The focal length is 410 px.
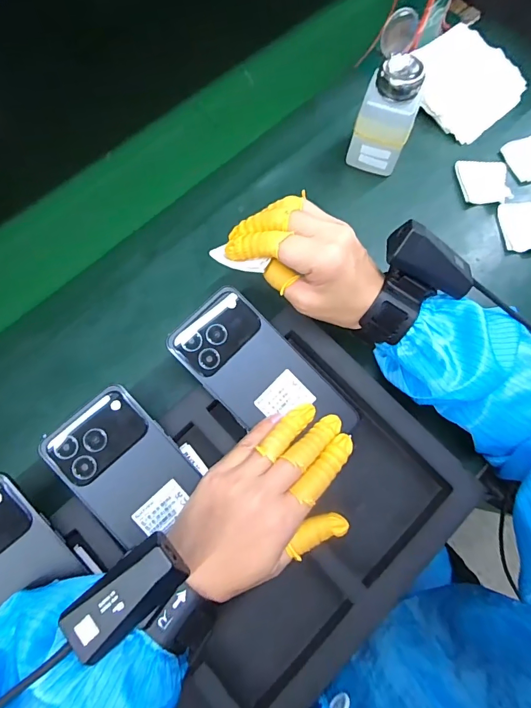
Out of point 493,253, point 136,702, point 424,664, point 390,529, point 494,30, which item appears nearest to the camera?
point 136,702

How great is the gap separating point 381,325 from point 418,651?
0.789 feet

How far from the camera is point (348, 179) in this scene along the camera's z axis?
0.450 meters

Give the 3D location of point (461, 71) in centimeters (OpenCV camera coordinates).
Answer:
(21.7, -31.4, 45.9)

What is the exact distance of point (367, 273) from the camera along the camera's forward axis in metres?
0.317

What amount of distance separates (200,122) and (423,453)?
401 mm

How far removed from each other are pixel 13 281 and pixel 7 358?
2.92 inches

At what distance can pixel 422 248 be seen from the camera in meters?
0.312

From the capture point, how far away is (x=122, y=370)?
0.378m

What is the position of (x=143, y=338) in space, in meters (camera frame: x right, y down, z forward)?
(-0.115, -0.015, 0.387)

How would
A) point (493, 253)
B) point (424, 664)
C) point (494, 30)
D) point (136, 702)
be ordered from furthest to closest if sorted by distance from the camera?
point (494, 30) > point (493, 253) > point (424, 664) > point (136, 702)

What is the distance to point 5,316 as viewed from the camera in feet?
1.282

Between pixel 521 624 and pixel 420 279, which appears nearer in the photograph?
pixel 521 624

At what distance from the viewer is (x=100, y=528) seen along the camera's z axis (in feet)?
1.001

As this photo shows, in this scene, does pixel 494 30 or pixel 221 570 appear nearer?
pixel 221 570

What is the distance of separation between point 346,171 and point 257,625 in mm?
438

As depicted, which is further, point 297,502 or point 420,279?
point 420,279

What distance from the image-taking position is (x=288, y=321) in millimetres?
364

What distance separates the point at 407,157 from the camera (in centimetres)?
44.8

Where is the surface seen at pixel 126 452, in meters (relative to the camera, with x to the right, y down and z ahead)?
(-0.107, 0.076, 0.316)

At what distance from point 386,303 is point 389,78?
20.6 centimetres

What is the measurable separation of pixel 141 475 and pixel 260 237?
202 mm

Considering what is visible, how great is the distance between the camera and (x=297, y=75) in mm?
497
